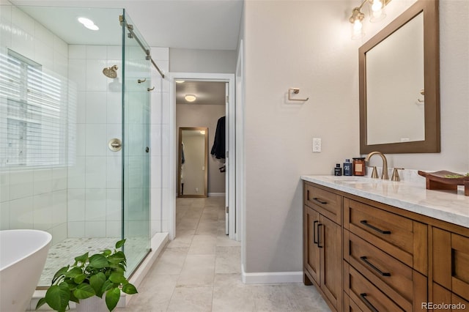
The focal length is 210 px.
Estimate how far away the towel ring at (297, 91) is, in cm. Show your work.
Edge pixels: (287, 96), (309, 97)
Real size ≈ 18.8 cm
Apparent size = √((309 − 287)² + (97 − 96)²) = 22 px
Depth = focal length × real size ÷ apparent size = 210 × 18.8 ÷ 22 = 179.5 cm
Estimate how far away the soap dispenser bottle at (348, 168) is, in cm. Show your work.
Edge pixels: (348, 158), (347, 176)
Real size ≈ 14.5 cm
Apparent size = √((348 − 347)² + (176 − 158)²) = 18 px
Depth = focal length × real size ÷ apparent size = 210 × 14.5 ÷ 18 = 169.2 cm
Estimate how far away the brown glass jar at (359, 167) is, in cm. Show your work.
Edge pixels: (359, 157), (359, 176)
Real size ≈ 15.6 cm
Apparent size = 176 − 157 = 19 px
Depth = focal length × real size ÷ apparent size = 210 × 15.6 ÷ 19 = 172.4 cm
